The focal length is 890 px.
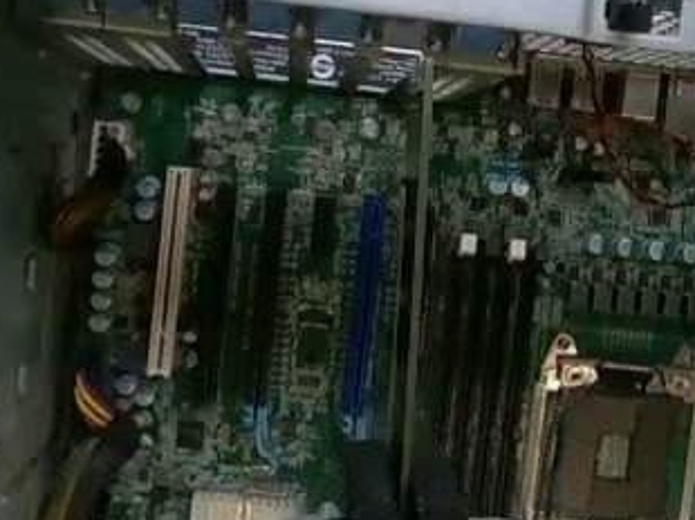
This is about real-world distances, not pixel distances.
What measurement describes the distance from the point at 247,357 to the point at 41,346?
86 millimetres

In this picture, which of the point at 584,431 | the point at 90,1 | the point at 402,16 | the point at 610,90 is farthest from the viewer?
the point at 584,431

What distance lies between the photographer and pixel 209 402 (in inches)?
14.91

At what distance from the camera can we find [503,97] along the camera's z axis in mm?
373

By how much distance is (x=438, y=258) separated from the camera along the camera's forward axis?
380 mm

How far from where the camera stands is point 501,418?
1.273 feet

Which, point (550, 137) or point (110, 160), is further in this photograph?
point (550, 137)

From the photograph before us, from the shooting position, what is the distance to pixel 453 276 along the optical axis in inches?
15.00

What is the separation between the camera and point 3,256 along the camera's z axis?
27.9 centimetres

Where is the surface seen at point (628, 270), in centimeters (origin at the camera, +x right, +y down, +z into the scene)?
(12.2, 0.4, 38.7)

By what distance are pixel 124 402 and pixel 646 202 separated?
239 millimetres

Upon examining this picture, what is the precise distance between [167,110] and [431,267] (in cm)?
13.0

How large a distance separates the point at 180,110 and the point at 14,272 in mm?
109

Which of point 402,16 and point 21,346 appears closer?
point 402,16

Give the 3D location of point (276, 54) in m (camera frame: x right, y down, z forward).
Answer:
(-0.023, -0.068, 0.289)

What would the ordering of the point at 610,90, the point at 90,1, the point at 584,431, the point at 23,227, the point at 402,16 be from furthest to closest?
the point at 584,431
the point at 610,90
the point at 23,227
the point at 90,1
the point at 402,16

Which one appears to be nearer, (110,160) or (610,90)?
(110,160)

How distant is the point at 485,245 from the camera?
377 millimetres

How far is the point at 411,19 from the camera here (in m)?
0.223

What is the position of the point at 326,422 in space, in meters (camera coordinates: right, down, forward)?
(-0.009, 0.069, 0.383)

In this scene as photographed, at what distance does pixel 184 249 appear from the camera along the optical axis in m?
0.363

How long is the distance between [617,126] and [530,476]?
156 mm

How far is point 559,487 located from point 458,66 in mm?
210
